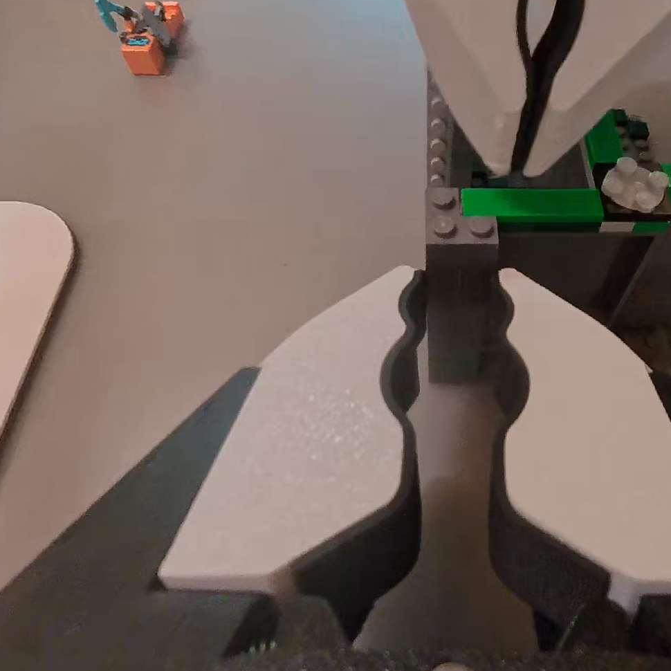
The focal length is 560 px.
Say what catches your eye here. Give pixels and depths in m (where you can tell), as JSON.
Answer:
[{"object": "teal pickaxe", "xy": [106, 4], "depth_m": 0.265}, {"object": "lego build", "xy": [653, 263]}]

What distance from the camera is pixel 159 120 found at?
0.26 m

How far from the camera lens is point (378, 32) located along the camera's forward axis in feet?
0.91

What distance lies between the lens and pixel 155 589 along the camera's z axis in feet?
0.22

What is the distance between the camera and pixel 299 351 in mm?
100

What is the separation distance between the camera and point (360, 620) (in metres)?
0.15

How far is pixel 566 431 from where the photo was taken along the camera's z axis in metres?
0.08

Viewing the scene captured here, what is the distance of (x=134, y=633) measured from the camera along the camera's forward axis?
64mm

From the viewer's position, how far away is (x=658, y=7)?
8.0 centimetres

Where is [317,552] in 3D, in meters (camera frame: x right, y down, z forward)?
(-0.001, 0.025, 0.068)

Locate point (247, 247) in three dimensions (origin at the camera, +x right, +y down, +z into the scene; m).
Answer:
(-0.028, -0.034, 0.221)
